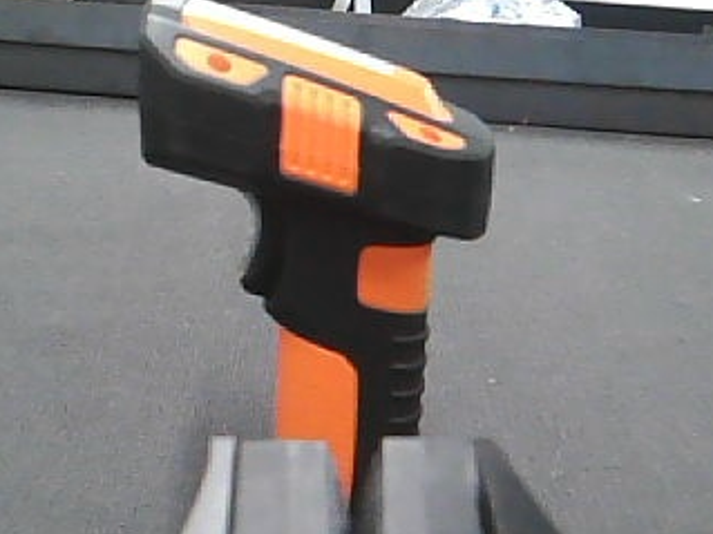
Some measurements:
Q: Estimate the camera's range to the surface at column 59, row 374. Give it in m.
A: 0.485 metres
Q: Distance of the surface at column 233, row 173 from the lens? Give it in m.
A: 0.276 metres
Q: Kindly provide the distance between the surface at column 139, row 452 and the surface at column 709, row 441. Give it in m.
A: 0.236 metres
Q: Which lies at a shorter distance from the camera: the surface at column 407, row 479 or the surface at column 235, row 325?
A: The surface at column 407, row 479
